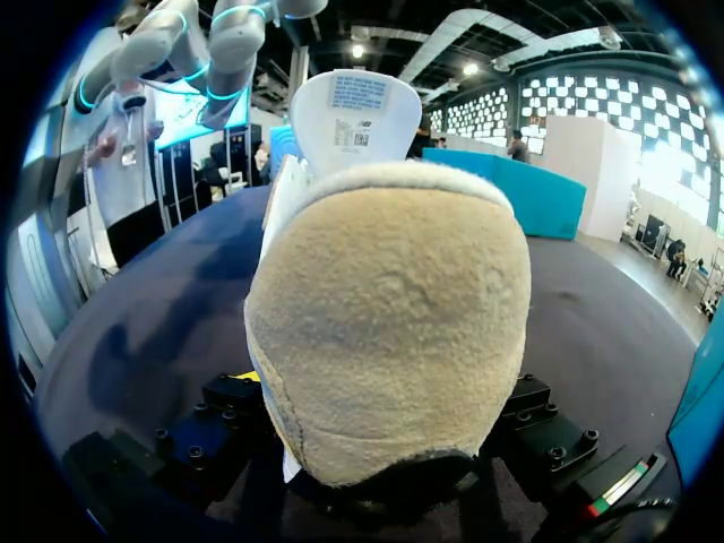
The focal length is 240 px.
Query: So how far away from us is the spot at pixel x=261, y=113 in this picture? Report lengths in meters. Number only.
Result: 3.844
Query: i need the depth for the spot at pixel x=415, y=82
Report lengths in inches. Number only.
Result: 206.6
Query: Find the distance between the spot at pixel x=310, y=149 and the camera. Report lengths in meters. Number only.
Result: 0.115
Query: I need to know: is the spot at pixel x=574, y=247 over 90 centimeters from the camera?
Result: nope
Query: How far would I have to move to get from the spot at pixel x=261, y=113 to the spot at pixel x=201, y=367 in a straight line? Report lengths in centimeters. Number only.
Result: 575.7
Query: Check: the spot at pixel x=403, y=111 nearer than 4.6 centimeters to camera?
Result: nope
